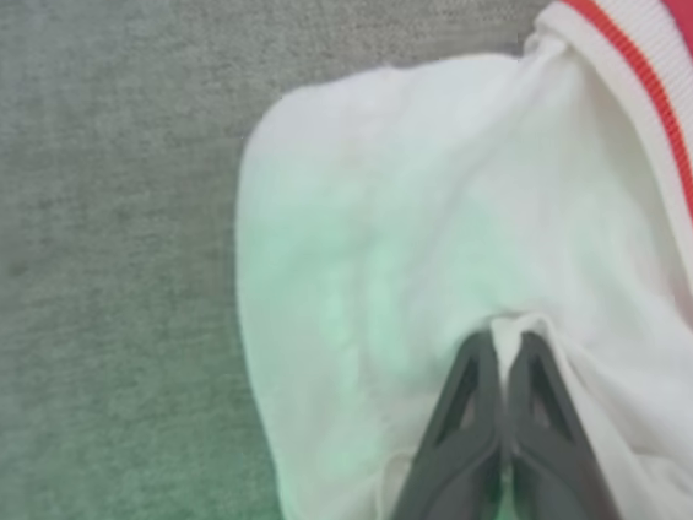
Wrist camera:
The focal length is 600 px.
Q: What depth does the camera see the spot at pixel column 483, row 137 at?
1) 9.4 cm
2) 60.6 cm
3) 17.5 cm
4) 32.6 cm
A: 1) 9.4 cm
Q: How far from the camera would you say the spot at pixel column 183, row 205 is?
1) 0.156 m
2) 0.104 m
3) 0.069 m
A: 2) 0.104 m
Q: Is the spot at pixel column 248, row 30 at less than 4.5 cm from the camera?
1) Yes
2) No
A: 2) No
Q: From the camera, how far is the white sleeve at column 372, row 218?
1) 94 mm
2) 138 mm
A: 1) 94 mm
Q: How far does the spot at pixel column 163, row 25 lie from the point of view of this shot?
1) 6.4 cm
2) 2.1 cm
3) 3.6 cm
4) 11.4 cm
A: 4) 11.4 cm
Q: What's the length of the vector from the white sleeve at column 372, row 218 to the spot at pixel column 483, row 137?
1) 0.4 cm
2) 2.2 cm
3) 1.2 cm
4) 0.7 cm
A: 2) 2.2 cm
